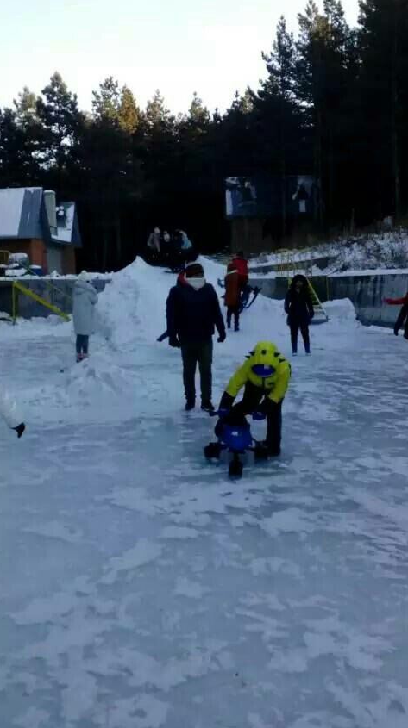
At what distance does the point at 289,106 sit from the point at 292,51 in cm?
521

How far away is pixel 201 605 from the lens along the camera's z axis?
3.57 metres

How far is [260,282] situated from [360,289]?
477cm

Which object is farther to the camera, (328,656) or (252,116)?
(252,116)

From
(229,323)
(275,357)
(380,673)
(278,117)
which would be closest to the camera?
(380,673)

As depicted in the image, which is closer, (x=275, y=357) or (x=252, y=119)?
(x=275, y=357)

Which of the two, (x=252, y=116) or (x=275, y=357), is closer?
(x=275, y=357)

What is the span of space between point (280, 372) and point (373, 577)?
8.47ft

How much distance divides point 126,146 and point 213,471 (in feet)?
144

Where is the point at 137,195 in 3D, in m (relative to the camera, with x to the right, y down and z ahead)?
(-4.31, -10.98, 45.82)

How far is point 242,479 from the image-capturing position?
19.0ft

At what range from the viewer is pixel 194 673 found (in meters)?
2.97

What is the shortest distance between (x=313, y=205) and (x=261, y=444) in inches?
1521

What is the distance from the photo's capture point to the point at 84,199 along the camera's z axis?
4614 cm

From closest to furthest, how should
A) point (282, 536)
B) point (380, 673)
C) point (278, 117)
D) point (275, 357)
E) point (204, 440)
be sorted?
point (380, 673) → point (282, 536) → point (275, 357) → point (204, 440) → point (278, 117)

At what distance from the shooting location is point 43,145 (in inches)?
2052

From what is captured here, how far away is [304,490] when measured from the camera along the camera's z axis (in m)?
5.45

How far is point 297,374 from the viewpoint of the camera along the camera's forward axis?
11.6 m

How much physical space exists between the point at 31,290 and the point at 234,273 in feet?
35.2

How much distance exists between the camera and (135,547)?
4.33 metres

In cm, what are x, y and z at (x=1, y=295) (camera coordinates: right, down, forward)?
(-689, -234, 2391)

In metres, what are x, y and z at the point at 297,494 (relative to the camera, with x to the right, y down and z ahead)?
(0.71, 0.99, 5.37)

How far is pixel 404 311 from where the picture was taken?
33.5ft
